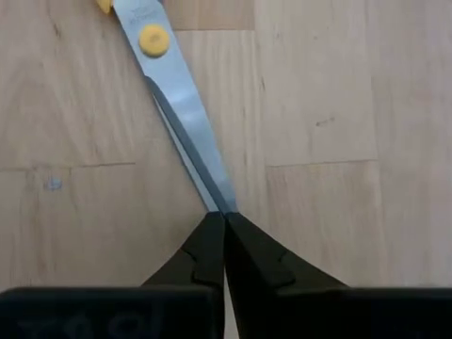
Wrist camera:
* **TCP move to the yellow-handled steel scissors at [176, 104] (L/R, U/D, F/B) (millimeters):** left by 16, up by 41 and forward by 4
